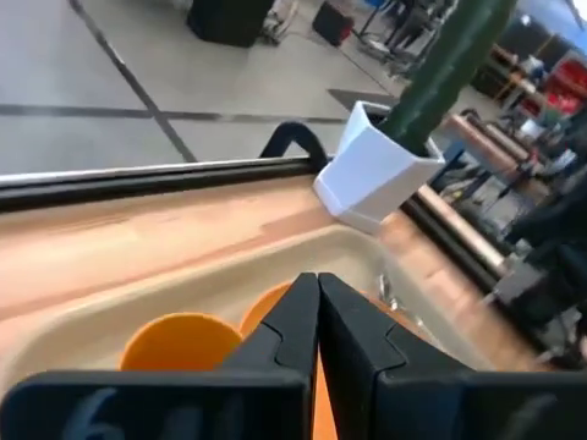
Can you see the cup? Yes.
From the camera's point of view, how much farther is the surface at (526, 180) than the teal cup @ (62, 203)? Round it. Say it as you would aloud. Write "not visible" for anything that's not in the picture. not visible
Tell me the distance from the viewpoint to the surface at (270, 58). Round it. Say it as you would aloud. Three hundred seventy centimetres.
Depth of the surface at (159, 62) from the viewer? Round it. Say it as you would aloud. Two hundred fifty-eight centimetres.
